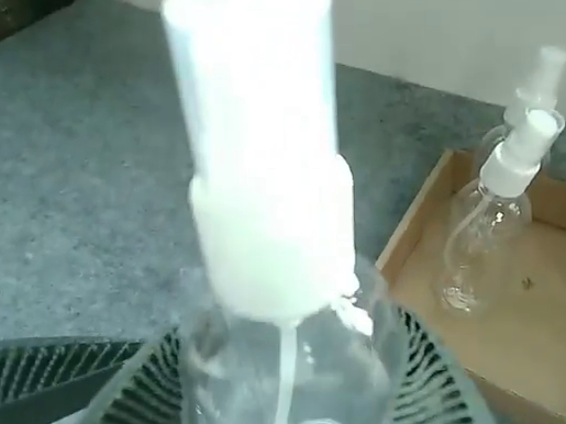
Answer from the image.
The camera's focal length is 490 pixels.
Estimate the camera's range to the spot at (6, 218). Answer: 0.421 m
Which sits further from the lens, the spot at (230, 389) or the spot at (96, 25)? Answer: The spot at (96, 25)
Estimate the camera's range to the spot at (175, 264). Answer: 0.366 m
I'd like to know which is nearer the camera: the spot at (408, 158) or the spot at (163, 70). Answer: The spot at (408, 158)
